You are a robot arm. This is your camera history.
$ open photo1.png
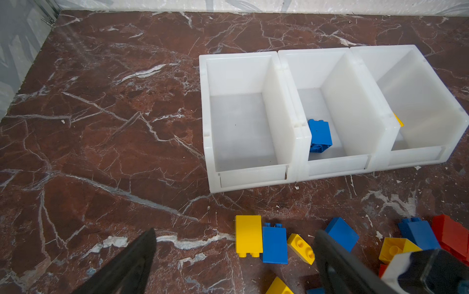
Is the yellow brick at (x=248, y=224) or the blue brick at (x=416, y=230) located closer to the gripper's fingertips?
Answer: the yellow brick
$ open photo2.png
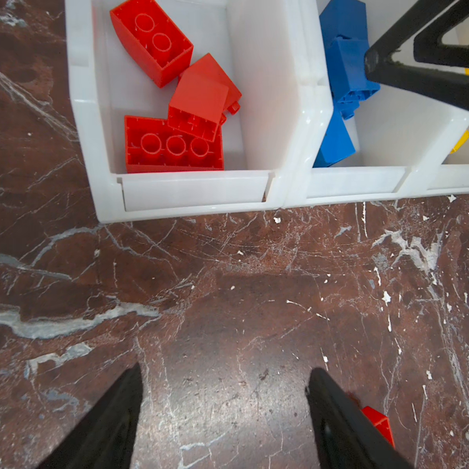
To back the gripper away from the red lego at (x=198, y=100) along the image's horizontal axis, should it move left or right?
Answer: right
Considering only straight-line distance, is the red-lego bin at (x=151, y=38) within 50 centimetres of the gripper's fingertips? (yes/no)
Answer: yes
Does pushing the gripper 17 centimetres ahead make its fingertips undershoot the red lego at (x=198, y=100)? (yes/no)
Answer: no
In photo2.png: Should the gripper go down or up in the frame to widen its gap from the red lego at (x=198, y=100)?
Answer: down
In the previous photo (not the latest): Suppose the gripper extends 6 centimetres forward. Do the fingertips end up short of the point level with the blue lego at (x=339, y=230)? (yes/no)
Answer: yes
